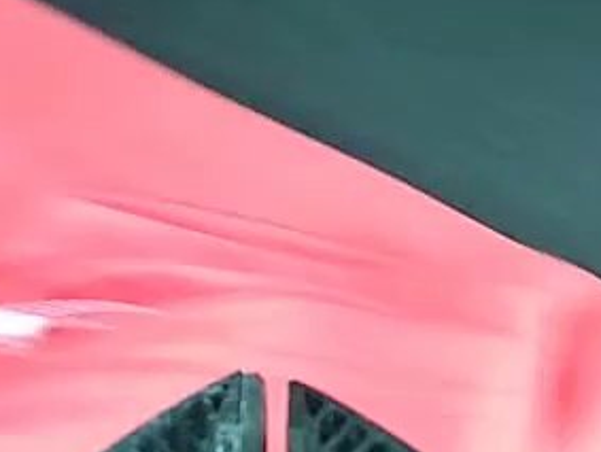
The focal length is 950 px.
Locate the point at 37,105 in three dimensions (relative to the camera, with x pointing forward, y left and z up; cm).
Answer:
(20.2, 5.4, 2.5)

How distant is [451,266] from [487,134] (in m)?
0.031

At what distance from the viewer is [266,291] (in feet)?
0.683

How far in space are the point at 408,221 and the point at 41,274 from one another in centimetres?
8.0

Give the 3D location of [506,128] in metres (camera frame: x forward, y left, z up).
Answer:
(0.214, -0.046, 0.022)

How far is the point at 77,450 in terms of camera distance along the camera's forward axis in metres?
0.201

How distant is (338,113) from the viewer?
0.210 m

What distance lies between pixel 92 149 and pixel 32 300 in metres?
0.034

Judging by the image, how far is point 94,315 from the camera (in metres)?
0.204

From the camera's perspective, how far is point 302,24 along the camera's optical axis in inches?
8.23

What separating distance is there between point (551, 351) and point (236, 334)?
7.1 centimetres

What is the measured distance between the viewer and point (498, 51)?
0.214 m

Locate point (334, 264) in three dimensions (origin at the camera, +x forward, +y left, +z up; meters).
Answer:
(0.210, -0.007, -0.008)

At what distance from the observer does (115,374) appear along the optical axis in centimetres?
20.4

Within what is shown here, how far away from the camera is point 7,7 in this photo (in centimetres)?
20.1

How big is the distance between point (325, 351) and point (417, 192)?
0.041 metres

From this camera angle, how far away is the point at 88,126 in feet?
0.666
